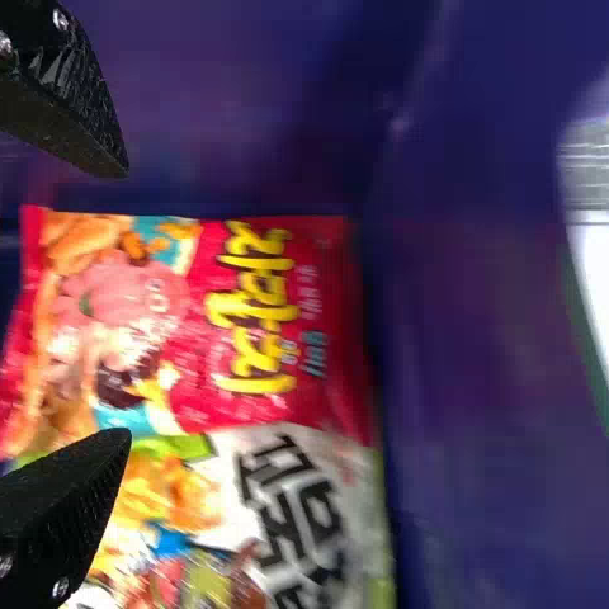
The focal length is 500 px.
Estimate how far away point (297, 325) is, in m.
0.325
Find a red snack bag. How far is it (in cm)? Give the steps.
Pixel: (157, 324)
Edges: (8, 333), (359, 319)
Span in the image = sqrt((359 - 8)^2 + (333 - 319)^2) = 351 px
True span ≈ 22.7 cm
Depth = focal length * true span / span in the image = 500 * 22.7 / 351 = 32.3 cm
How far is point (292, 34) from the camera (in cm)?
24.9
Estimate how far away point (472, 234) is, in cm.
23.0
